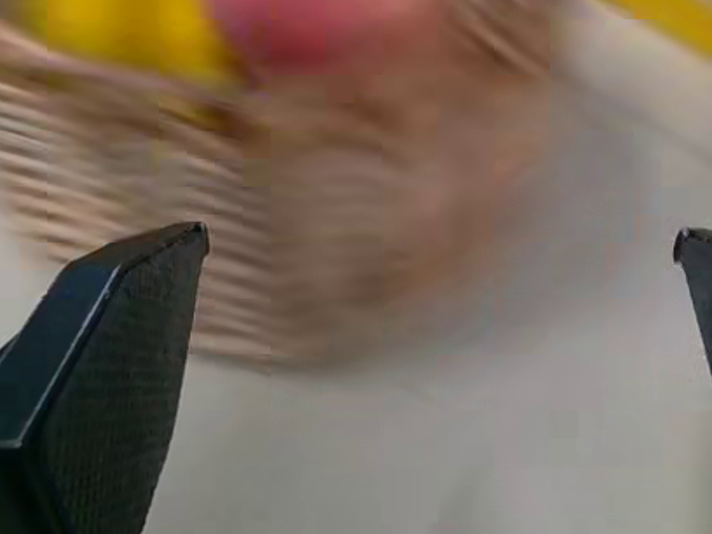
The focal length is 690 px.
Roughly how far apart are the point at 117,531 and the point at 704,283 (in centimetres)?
7.9

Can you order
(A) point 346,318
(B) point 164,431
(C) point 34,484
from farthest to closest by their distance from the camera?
1. (A) point 346,318
2. (B) point 164,431
3. (C) point 34,484

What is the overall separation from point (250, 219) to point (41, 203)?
2.05 inches

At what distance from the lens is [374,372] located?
206 millimetres

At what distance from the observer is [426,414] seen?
0.202m

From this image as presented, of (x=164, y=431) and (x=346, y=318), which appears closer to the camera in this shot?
(x=164, y=431)

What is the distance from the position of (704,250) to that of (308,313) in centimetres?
11.4

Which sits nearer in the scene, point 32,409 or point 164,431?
point 32,409

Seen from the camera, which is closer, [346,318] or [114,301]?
[114,301]

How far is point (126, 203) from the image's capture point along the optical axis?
0.167 m

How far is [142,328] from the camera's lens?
79 millimetres

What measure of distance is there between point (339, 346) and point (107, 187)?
8.0 cm

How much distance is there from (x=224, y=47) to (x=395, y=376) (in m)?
0.105

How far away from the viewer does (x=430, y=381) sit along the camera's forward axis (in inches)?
8.16

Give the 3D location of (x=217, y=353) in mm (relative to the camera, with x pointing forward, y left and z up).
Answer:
(199, 39, -24)

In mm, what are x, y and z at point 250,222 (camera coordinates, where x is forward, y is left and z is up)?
(171, 26, 11)

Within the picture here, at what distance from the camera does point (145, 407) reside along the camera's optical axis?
0.262 ft

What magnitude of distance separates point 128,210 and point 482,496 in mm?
120

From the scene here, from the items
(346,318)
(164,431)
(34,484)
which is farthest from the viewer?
(346,318)

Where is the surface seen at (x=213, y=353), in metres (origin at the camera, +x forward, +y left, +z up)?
(0.199, 0.040, -0.024)

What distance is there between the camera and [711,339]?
0.092m

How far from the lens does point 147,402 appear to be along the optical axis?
0.080 metres

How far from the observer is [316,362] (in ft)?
0.669
